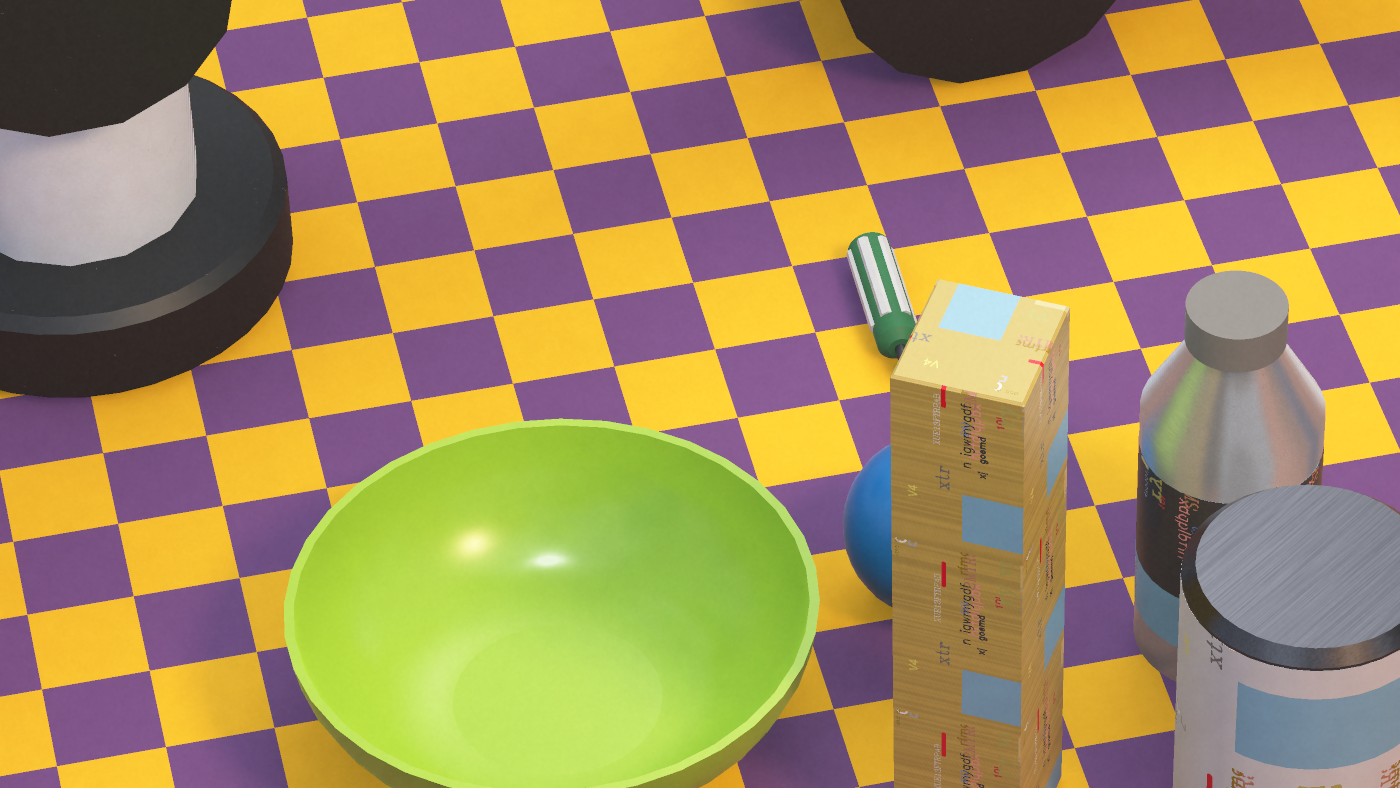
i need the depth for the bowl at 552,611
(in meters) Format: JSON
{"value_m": 1.85}
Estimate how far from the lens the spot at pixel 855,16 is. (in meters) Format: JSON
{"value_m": 2.00}
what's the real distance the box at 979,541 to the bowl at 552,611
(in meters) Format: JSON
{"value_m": 0.21}
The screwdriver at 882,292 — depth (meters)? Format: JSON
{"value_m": 1.93}
